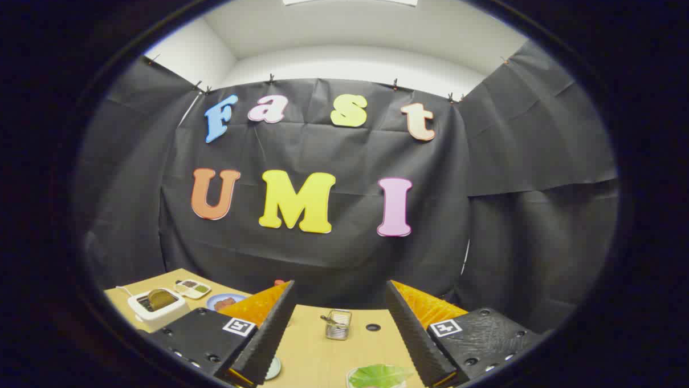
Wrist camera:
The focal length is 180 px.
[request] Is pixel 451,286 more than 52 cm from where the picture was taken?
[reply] yes
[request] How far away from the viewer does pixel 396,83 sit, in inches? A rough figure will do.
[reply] 38 in.
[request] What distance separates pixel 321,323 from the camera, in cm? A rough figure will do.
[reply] Maybe 53 cm.
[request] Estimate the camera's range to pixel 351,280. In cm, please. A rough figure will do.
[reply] About 79 cm from the camera.
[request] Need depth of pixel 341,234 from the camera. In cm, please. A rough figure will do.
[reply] It's roughly 83 cm from the lens.
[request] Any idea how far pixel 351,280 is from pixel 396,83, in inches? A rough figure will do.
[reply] roughly 53 in
